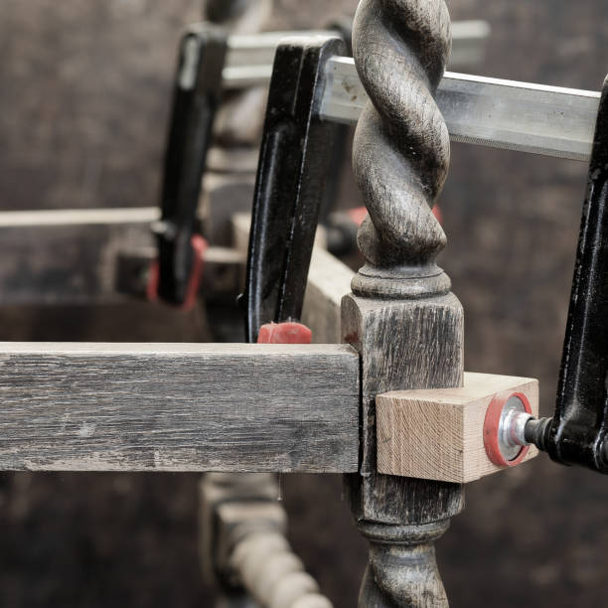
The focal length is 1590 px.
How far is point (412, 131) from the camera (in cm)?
62.1
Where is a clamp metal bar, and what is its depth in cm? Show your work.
Position in the image: (488, 110)
Endpoints: (327, 88), (593, 126)
Span in pixels = √((593 − 327)² + (126 − 88)²) = 269 px
True span ≈ 10.8 cm
Distance from the camera = focal length × true span ÷ span in pixels = 1590 × 10.8 ÷ 269 = 63.8 cm
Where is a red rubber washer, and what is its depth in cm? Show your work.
Position in the image: (494, 430)
Endpoints: (499, 466), (504, 394)
Span in pixels = √((504 − 499)² + (466 − 394)²) = 72 px
True span ≈ 2.9 cm
Distance from the camera = focal length × true span ÷ span in pixels = 1590 × 2.9 ÷ 72 = 64.0 cm
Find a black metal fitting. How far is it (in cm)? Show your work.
Position in the image: (289, 182)
Endpoints: (253, 340), (310, 39)
Span in pixels = √((310 − 253)² + (340 − 39)²) = 306 px
True span ≈ 13.7 cm
Distance from the camera = focal length × true span ÷ span in pixels = 1590 × 13.7 ÷ 306 = 71.2 cm
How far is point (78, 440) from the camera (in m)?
0.637
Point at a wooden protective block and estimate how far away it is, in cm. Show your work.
Position in the image: (443, 428)
Endpoints: (378, 452), (536, 394)
Span in pixels = √((536 − 378)² + (452 − 394)²) = 168 px
True span ≈ 6.7 cm
Distance from the camera = focal length × true span ÷ span in pixels = 1590 × 6.7 ÷ 168 = 63.4 cm
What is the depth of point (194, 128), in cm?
99.1
